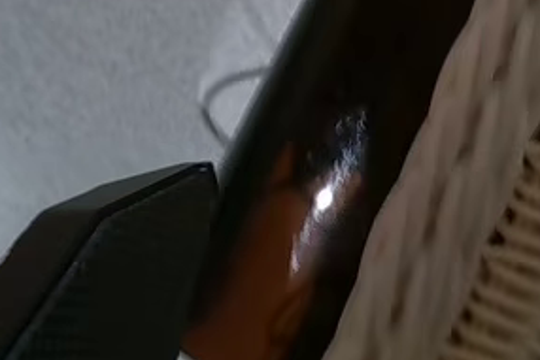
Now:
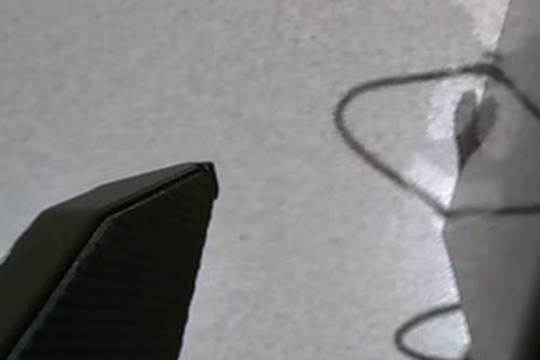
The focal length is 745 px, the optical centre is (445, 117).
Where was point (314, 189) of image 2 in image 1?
[112, 107]
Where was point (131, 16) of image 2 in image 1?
out of view
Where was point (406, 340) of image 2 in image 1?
hidden
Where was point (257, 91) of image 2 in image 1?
out of view
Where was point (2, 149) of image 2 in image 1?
out of view
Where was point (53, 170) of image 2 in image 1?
out of view
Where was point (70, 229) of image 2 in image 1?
on the gripper
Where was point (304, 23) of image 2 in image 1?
out of view
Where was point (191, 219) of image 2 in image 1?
on the gripper
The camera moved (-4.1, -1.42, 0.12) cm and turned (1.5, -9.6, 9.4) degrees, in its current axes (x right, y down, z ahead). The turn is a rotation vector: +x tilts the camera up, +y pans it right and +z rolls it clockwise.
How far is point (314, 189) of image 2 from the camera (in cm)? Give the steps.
In image 1: (112, 107)
Lens distortion: small
Without the rotation = (112, 107) rotated by (-1.5, 9.6, -9.4) degrees = (256, 168)
Disparity in x = 256 - 314 = -58 px
Pixels from centre = 256 - 445 = -189 px
Depth = (focal length * move right - pixels from centre * move ahead) / disparity = (745 * (-4.1) - (-189) * 0.12) / (-58) = (-3054.5 - (-22.68)) / (-58) = -3031.82 / (-58) = 52.3 cm
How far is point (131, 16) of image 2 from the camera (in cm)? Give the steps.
In image 1: out of view, so can't triangulate
Depth by eye ≈ 51.1 cm
